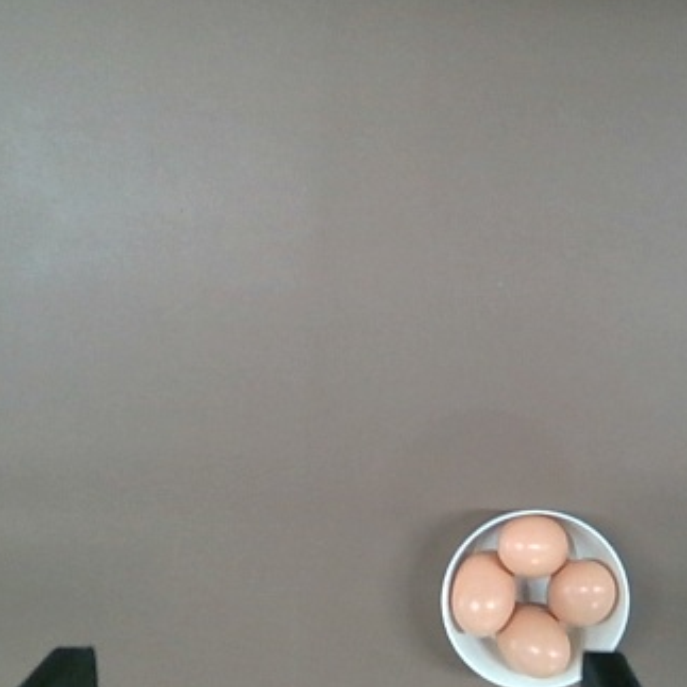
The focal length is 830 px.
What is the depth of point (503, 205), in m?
0.547
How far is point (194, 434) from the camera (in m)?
0.565
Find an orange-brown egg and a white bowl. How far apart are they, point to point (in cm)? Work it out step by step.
Orange-brown egg: at (534, 643), depth ~ 50.7 cm
White bowl: at (488, 541), depth ~ 56.1 cm
Difference across the image ~ 5.7 cm
Depth difference = 56.1 - 50.7 = 5.4 cm
Straight-line distance = sqrt(difference across the image**2 + depth difference**2) = sqrt(5.7**2 + 5.4**2) = 7.9 cm
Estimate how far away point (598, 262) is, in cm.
54.9
